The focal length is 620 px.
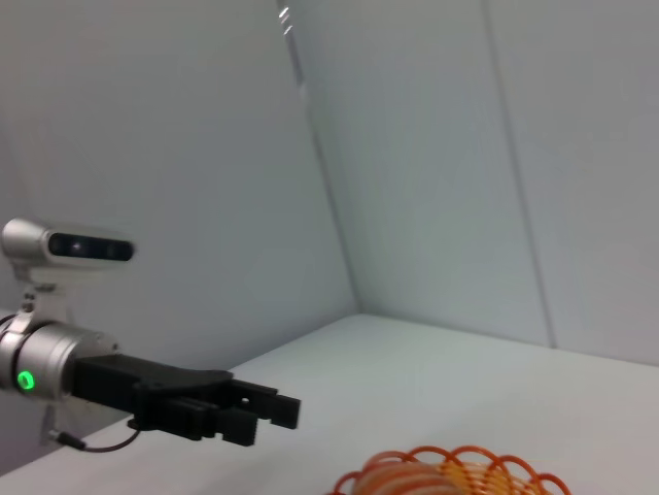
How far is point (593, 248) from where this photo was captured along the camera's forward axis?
56.1 cm

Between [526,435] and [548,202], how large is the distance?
0.222 metres

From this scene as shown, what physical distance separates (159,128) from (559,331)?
582 millimetres

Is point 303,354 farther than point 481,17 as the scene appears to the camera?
Yes

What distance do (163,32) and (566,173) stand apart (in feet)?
1.930

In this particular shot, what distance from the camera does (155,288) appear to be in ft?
2.851

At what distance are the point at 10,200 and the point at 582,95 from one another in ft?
2.188

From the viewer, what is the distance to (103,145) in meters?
0.831

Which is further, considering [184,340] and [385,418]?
[184,340]

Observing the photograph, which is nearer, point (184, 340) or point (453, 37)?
point (453, 37)

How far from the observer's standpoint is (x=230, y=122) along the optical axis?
36.18 inches

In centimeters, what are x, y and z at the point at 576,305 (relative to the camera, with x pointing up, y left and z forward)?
(-5.4, -22.8, 59.8)

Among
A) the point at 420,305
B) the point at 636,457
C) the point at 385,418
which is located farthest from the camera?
the point at 420,305

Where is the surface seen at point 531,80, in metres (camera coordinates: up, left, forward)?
(0.153, -0.178, 0.574)

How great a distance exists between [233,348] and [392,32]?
496 mm

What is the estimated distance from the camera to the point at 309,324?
988mm

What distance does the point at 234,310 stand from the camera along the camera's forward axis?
36.43 inches

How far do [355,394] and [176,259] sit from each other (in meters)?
0.353

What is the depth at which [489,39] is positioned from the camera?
60.8cm

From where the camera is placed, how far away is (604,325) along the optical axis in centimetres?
57.3

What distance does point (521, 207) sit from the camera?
2.051 ft

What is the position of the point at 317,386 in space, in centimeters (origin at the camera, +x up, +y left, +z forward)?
(-16.1, 2.2, 73.1)

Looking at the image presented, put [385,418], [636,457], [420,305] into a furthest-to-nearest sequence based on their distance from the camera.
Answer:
[420,305]
[385,418]
[636,457]
